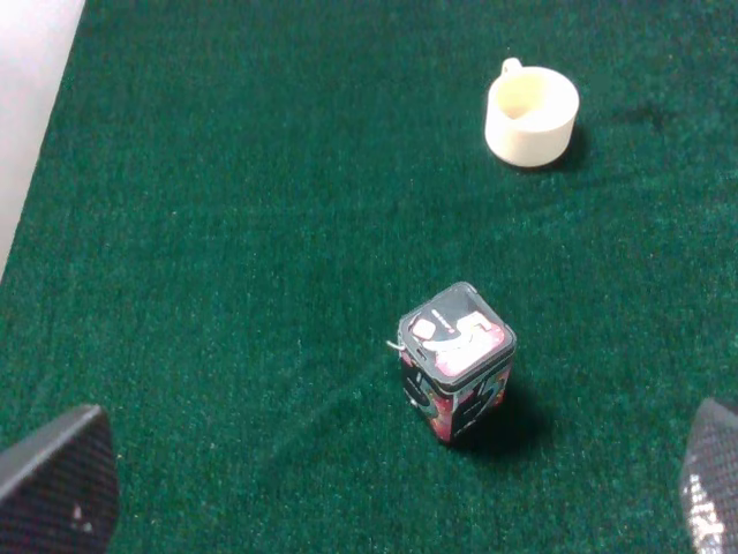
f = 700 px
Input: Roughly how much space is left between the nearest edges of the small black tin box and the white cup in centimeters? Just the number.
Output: 15
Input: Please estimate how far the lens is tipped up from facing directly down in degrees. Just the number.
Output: 32
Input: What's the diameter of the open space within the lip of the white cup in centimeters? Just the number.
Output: 5
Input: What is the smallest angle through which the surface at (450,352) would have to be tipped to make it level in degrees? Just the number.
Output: 2
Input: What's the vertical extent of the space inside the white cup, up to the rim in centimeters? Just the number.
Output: 3
